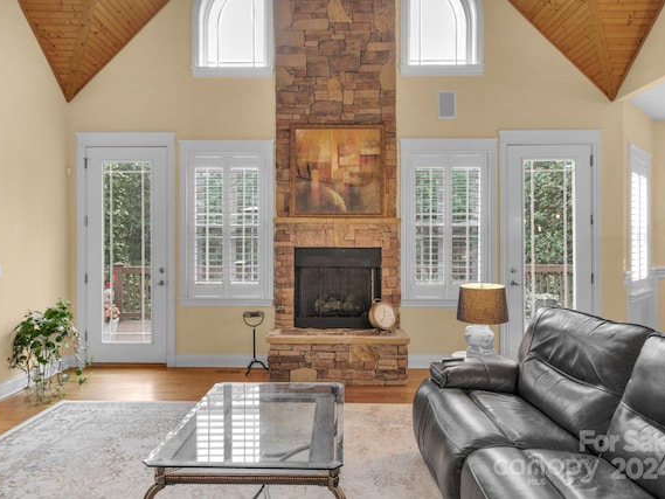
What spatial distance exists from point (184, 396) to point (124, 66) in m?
3.63

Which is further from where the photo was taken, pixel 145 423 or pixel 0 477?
pixel 145 423

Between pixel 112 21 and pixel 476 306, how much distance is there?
4555mm

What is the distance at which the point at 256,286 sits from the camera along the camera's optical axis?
518 cm

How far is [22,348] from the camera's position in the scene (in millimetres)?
4165

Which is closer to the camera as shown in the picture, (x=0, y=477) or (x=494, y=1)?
(x=0, y=477)

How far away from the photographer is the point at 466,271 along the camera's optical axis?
17.0 feet

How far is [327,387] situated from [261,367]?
2.16 m

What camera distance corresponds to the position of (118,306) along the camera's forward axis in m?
5.22

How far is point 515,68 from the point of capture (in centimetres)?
516

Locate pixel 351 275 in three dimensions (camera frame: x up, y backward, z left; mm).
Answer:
(-275, -4972, -199)

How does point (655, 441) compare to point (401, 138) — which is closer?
point (655, 441)

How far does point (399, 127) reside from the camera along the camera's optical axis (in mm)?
5167

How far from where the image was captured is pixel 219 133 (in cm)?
517

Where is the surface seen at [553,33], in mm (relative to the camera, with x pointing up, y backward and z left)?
(2315, -5026, -2365)

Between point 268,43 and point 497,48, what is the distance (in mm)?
2539

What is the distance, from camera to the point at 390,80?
16.1ft

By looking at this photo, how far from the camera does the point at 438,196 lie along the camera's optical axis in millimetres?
5169

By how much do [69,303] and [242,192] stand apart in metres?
2.08

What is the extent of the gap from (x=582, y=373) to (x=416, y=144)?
3.35m

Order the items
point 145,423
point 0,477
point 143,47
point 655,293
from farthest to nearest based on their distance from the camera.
1. point 655,293
2. point 143,47
3. point 145,423
4. point 0,477

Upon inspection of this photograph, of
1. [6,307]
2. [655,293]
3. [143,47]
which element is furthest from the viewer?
[655,293]

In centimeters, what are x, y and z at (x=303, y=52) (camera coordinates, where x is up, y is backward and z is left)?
(208, -490, 31)
